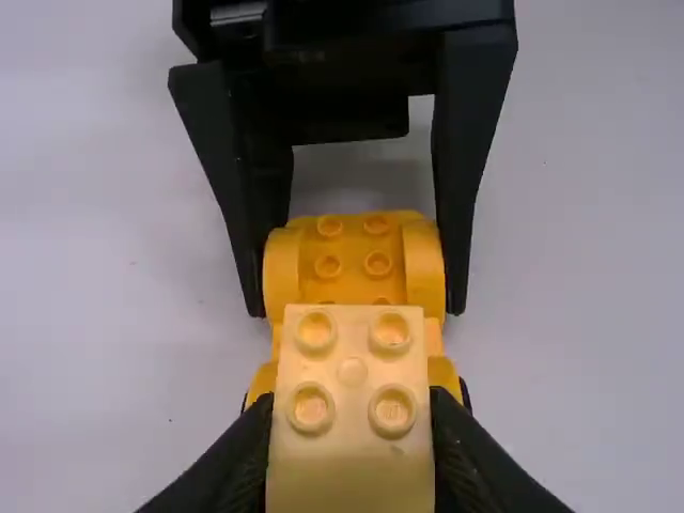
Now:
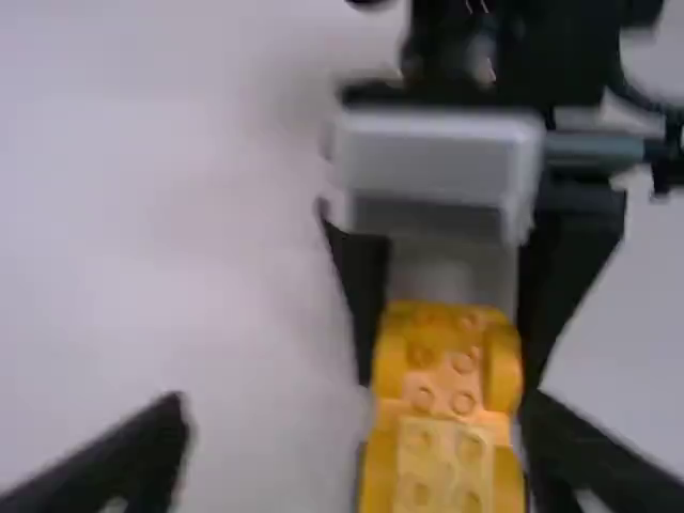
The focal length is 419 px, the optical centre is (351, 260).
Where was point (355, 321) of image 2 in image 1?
[232, 248]
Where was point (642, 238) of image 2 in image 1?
[558, 165]
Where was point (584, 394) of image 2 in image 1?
[522, 323]
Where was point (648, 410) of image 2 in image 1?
[595, 330]
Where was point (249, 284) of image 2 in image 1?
[128, 255]
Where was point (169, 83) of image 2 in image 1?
[52, 77]
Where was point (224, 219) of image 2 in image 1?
[104, 194]
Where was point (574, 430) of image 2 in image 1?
on the gripper
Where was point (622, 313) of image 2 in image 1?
[550, 236]
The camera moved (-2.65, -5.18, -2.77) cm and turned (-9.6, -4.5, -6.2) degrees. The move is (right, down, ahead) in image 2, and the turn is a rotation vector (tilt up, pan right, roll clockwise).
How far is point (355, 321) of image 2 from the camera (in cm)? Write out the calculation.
Same point in image 1: (232, 248)
Lens distortion: small
With the camera's turn undone = (232, 248) rotated by (9.6, 4.5, 6.2) degrees = (271, 167)
Disparity in y = 167 − 321 = -154 px
Pixels from centre = 167 − 260 = -93 px
Depth = (focal length × move down − pixels from centre × move ahead) ÷ disparity = (419 × (-5.18) − (-93) × (-2.77)) ÷ (-154) = (-2170.42 − 257.61) ÷ (-154) = -2428.03 ÷ (-154) = 15.8 cm
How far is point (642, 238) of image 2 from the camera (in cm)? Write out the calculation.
Same point in image 1: (558, 165)
Lens distortion: small
With the camera's turn undone = (558, 165) rotated by (9.6, 4.5, 6.2) degrees = (627, 109)
Disparity in y = 109 − 238 = -129 px
Pixels from centre = 109 − 260 = -151 px
Depth = (focal length × move down − pixels from centre × move ahead) ÷ disparity = (419 × (-5.18) − (-151) × (-2.77)) ÷ (-129) = (-2170.42 − 418.27) ÷ (-129) = -2588.69 ÷ (-129) = 20.1 cm
